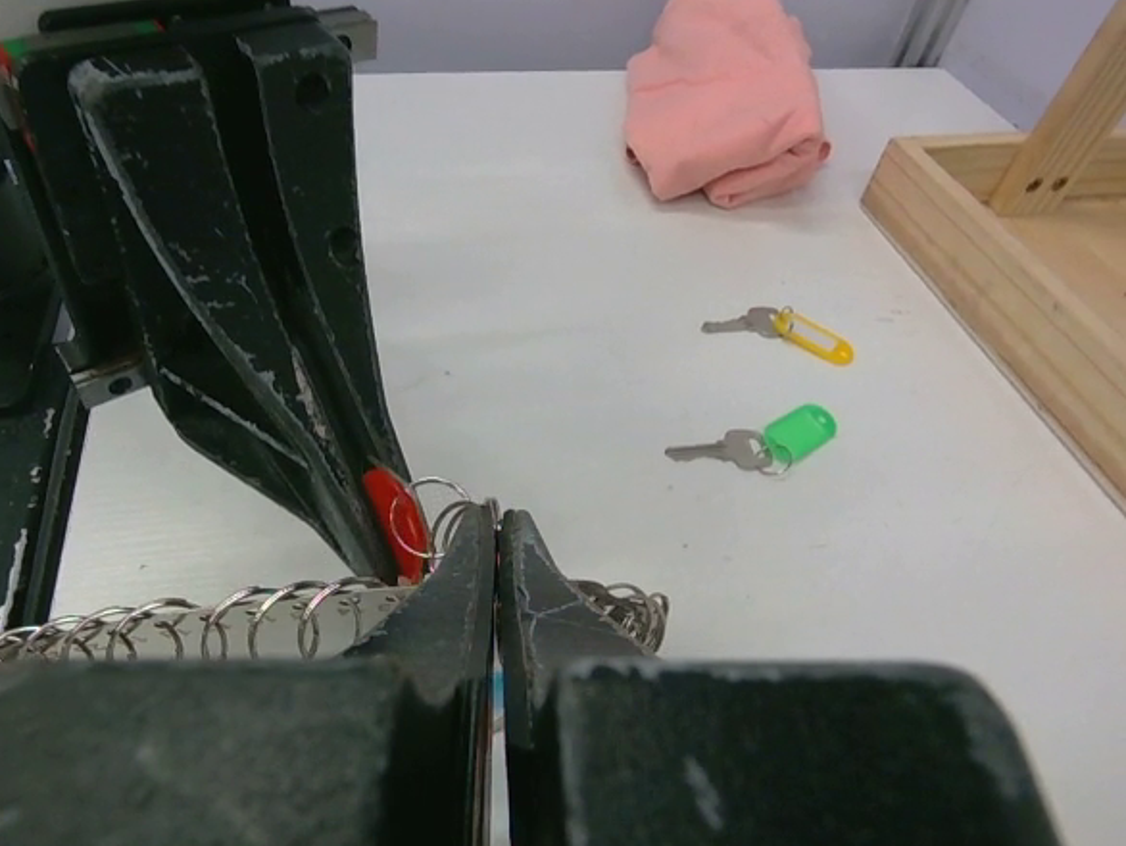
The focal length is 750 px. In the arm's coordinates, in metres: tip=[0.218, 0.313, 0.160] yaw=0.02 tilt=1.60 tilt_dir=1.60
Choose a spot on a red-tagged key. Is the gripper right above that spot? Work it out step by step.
Red-tagged key: pixel (398, 512)
Where the gripper would land: (462, 771)
Gap right in the picture ~ -0.023 m
Gap up in the picture ~ 0.015 m
Picture right, in the arm's axes = (cos(yaw), sin(yaw)) = (cos(0.02), sin(0.02)) = (1.000, 0.020)
Picture up, in the arm's axes = (-sin(yaw), cos(yaw)) = (-0.020, 1.000)
Move = gap right * picture right + gap up * picture up = -0.023 * (1.000, 0.020) + 0.015 * (-0.020, 1.000) = (-0.023, 0.015) m
New position = tip + move = (0.218, 0.313) + (-0.023, 0.015) = (0.195, 0.328) m
Distance to move = sqrt((-0.023)**2 + 0.015**2) = 0.027 m
Lined up (within 0.02 m)? 0.027 >= 0.02, so no
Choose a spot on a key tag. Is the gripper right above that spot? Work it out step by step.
Key tag: pixel (821, 341)
Where the gripper would land: (462, 771)
Gap right in the picture ~ 0.197 m
Gap up in the picture ~ 0.239 m
Picture right, in the arm's axes = (cos(yaw), sin(yaw)) = (cos(0.02), sin(0.02)) = (1.000, 0.020)
Picture up, in the arm's axes = (-sin(yaw), cos(yaw)) = (-0.020, 1.000)
Move = gap right * picture right + gap up * picture up = 0.197 * (1.000, 0.020) + 0.239 * (-0.020, 1.000) = (0.192, 0.243) m
New position = tip + move = (0.218, 0.313) + (0.192, 0.243) = (0.410, 0.556) m
Distance to move = sqrt(0.192**2 + 0.243**2) = 0.310 m
Lined up (within 0.02 m)? 0.310 >= 0.02, so no
